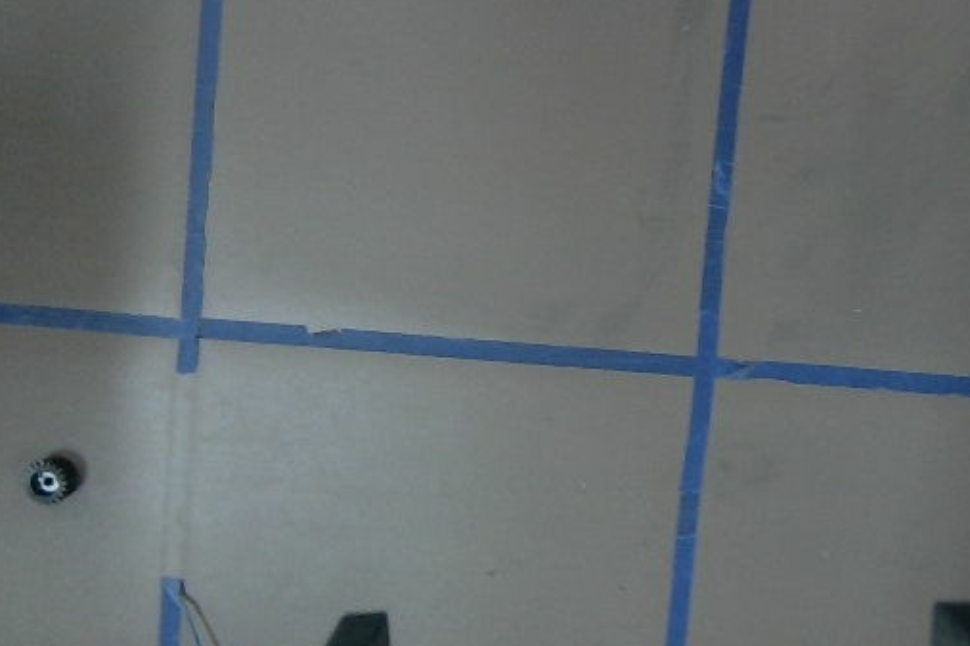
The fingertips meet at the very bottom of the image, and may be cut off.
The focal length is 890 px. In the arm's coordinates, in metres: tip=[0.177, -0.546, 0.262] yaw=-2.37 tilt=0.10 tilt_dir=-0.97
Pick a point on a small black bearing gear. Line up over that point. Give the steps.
Small black bearing gear: pixel (56, 478)
Spot straight below the gripper: (607, 420)
Offset right in the picture ≈ -0.264 m
Offset up in the picture ≈ -0.021 m
Picture right, in the arm's axes = (cos(yaw), sin(yaw)) = (cos(-2.37), sin(-2.37)) = (-0.717, -0.697)
Picture up, in the arm's axes = (-sin(yaw), cos(yaw)) = (0.697, -0.717)
Move = offset right × picture right + offset up × picture up = -0.264 × (-0.717, -0.697) + (-0.021) × (0.697, -0.717) = (0.175, 0.199) m
New position = tip + move = (0.177, -0.546) + (0.175, 0.199) = (0.352, -0.347) m
Distance to move = √(0.175² + 0.199²) = 0.265 m
Lined up before moving (within 0.02 m)? 0.265 ≥ 0.02, so no
